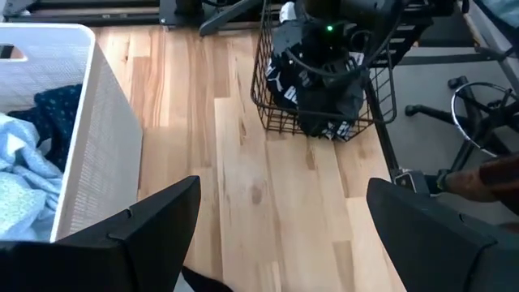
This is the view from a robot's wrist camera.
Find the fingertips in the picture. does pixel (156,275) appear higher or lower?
Pixel (156,275) is lower in the picture.
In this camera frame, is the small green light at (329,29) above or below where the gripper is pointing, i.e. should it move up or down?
Move up in the image.
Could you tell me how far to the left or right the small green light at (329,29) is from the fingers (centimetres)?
8.8cm right, roughly.
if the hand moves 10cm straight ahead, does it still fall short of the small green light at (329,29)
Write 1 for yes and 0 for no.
1
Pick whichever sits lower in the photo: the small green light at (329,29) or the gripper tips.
In the photo, the gripper tips appear lower than the small green light at (329,29).
